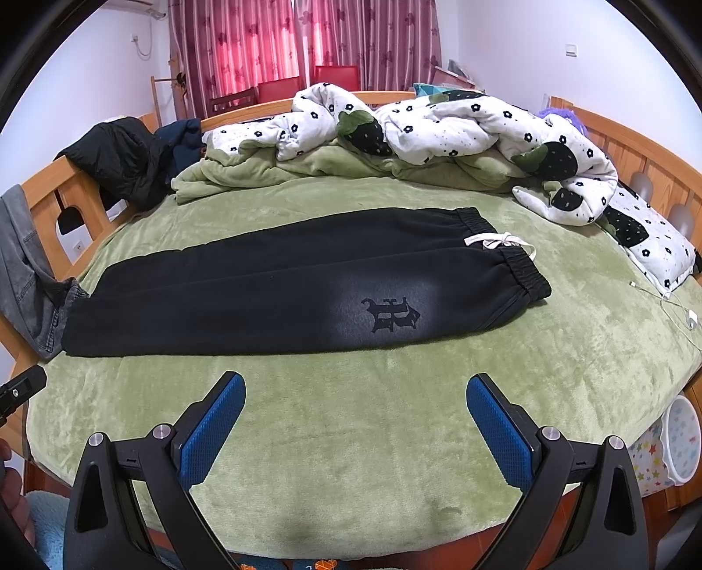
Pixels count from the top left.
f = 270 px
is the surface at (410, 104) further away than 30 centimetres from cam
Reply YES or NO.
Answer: YES
